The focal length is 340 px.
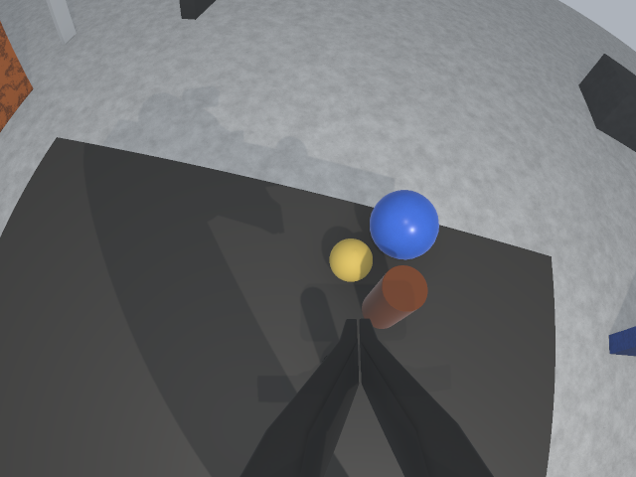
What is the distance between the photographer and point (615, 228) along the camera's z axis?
1262mm

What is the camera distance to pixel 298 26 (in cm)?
158.2

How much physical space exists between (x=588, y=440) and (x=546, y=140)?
1421 mm

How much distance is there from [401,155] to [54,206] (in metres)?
1.16

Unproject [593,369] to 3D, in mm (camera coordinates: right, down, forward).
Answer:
(1041, 511, 949)

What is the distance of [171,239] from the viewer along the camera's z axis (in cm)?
32.5

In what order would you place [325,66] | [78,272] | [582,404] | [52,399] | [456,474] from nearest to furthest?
[456,474]
[52,399]
[78,272]
[582,404]
[325,66]

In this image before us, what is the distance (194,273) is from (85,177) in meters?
0.20

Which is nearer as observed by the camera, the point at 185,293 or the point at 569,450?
the point at 185,293

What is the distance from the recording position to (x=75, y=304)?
0.933 feet

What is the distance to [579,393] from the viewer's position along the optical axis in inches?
35.72

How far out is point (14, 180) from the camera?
104.2 cm

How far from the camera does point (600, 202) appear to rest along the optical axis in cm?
131.8

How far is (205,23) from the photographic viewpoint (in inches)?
60.56

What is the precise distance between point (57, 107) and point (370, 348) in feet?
5.86

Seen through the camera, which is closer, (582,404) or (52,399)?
(52,399)

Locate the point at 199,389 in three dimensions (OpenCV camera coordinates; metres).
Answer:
(-0.106, 0.130, 0.270)
